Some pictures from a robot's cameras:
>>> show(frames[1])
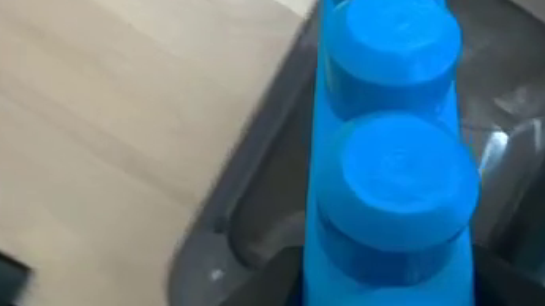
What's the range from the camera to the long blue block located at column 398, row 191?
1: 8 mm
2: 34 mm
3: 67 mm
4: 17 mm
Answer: 3
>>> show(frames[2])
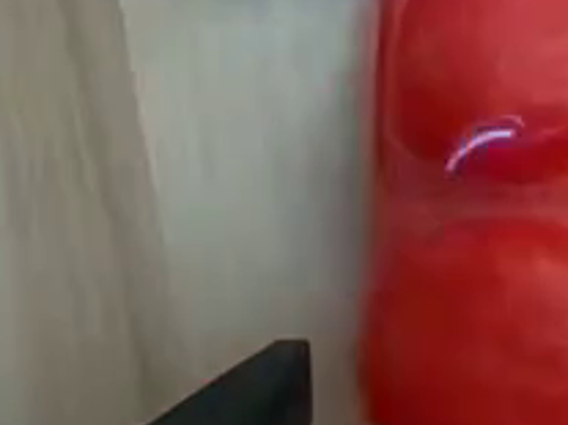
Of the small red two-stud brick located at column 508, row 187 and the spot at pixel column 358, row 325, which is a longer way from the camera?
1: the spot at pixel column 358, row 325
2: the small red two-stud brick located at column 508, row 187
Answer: 1
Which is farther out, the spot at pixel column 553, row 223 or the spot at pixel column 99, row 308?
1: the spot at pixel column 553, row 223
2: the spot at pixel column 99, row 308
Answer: 2
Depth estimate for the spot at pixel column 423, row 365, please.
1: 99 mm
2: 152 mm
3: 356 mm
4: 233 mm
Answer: 1
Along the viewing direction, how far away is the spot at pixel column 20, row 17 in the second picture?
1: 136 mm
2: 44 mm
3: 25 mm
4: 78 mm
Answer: 1
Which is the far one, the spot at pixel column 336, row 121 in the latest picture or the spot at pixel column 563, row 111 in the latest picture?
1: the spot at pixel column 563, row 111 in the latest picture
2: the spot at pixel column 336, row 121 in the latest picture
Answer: 2
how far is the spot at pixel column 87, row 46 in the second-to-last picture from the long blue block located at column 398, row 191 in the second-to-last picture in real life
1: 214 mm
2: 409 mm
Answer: 1
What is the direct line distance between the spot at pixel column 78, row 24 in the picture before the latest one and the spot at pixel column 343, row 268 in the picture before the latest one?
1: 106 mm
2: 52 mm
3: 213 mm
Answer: 3
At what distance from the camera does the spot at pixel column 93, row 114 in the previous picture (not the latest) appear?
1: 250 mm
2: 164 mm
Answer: 1
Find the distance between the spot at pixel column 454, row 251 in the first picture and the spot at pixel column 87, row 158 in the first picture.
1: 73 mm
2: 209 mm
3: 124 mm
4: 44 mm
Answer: 2
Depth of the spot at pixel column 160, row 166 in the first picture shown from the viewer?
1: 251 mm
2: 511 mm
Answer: 1
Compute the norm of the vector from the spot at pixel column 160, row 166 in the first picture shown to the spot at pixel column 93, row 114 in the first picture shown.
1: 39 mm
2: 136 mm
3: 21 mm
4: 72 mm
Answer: 1
